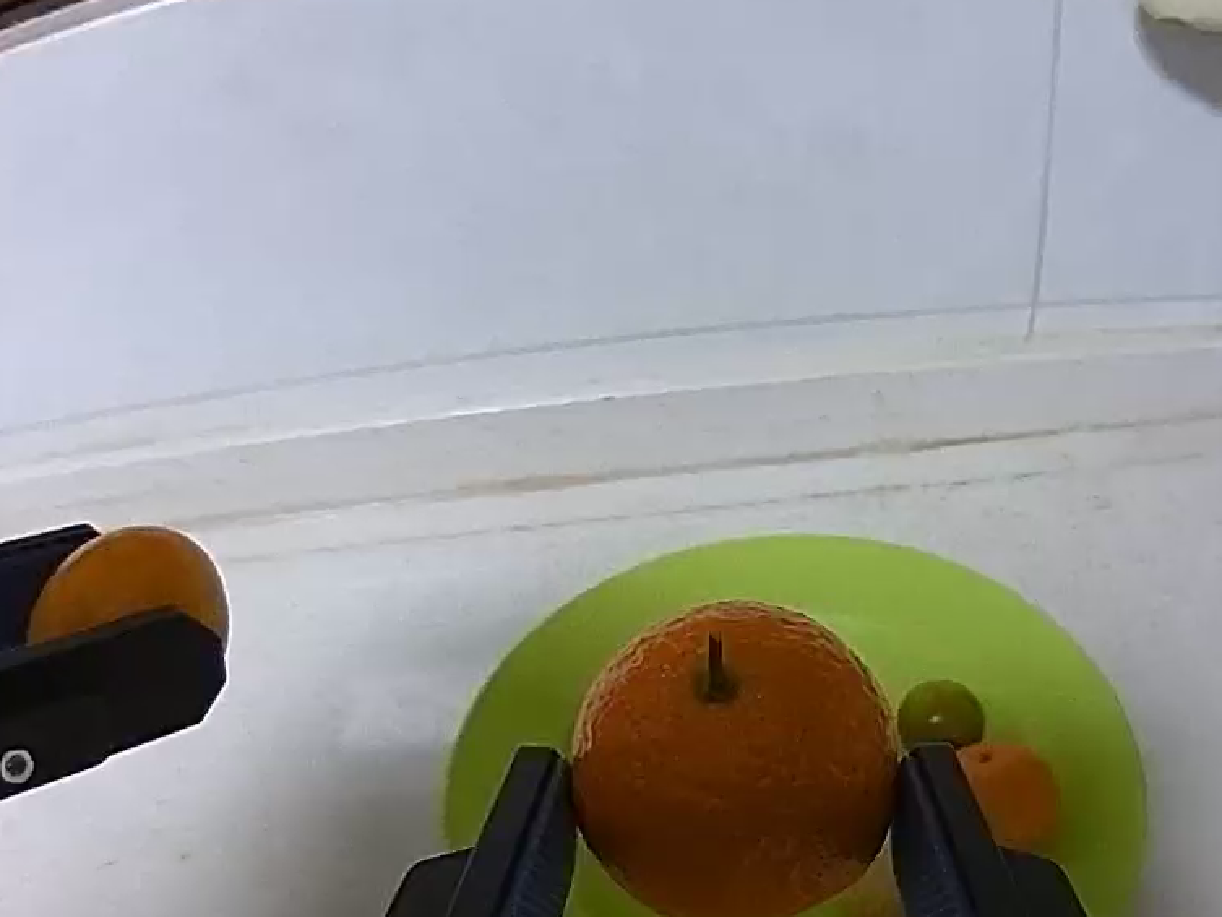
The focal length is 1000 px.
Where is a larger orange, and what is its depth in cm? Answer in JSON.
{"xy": [732, 744], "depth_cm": 10.6}
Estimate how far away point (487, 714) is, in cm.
32.4
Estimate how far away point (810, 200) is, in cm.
40.5
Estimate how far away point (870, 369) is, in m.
0.443
